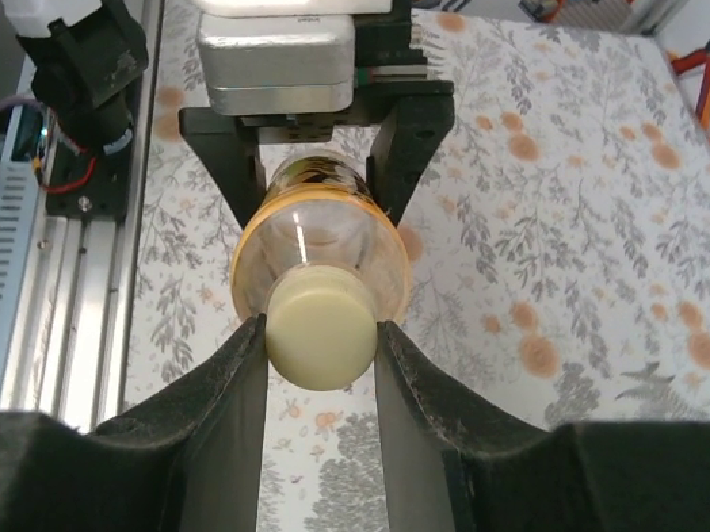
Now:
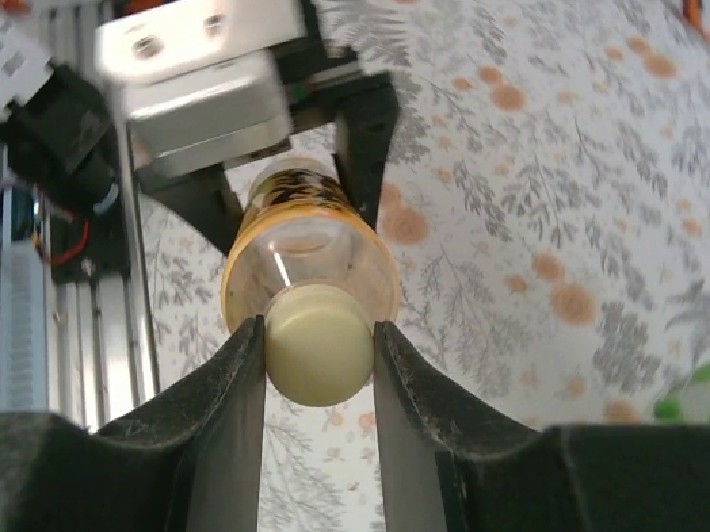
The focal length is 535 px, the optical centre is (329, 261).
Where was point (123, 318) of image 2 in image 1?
[108, 263]
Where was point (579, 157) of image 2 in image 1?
[575, 221]
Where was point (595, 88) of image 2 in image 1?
[604, 161]
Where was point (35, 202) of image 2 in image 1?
[44, 126]
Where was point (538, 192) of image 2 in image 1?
[531, 244]
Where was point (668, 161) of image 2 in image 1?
[653, 246]
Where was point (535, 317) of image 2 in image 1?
[502, 360]
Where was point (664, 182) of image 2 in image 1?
[645, 264]
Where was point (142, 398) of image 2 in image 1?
[109, 349]
